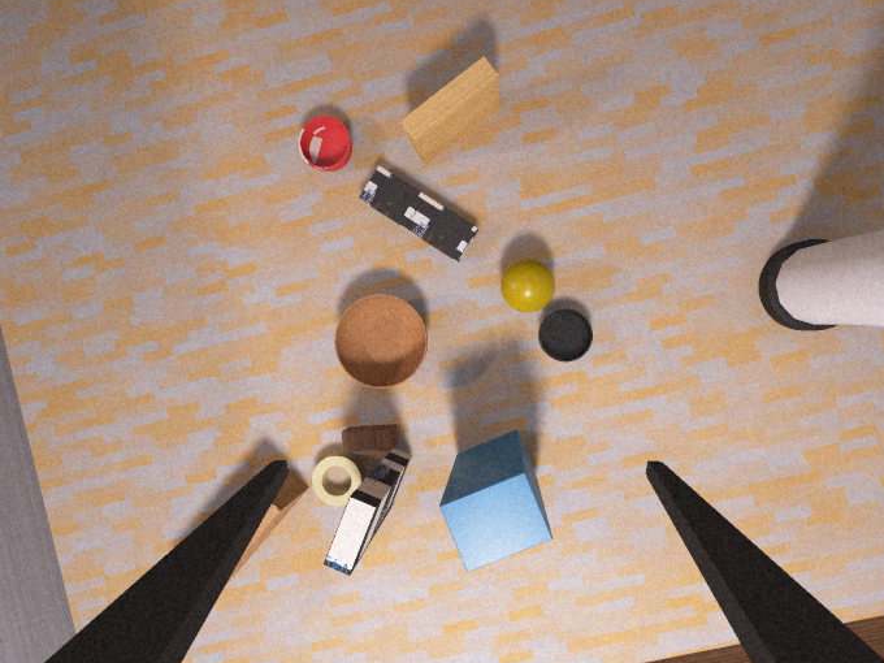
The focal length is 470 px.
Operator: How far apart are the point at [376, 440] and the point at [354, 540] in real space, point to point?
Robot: about 13.4 centimeters
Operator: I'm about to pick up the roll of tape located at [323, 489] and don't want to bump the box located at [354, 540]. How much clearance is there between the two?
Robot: about 1.4 centimeters
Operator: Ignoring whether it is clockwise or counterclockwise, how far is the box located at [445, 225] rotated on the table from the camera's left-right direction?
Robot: about 33 deg
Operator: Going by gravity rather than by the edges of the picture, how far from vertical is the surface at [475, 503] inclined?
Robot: about 90 deg
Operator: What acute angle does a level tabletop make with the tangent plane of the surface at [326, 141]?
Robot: about 0 deg
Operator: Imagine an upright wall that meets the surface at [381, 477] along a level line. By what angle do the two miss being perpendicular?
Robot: about 90 deg
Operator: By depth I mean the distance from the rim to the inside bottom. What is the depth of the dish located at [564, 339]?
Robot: about 1.3 centimeters
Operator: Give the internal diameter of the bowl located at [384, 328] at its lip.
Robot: about 9.1 centimeters
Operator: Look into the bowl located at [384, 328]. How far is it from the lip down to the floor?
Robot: about 3.6 centimeters
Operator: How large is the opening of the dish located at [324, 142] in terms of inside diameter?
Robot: about 5.0 centimeters
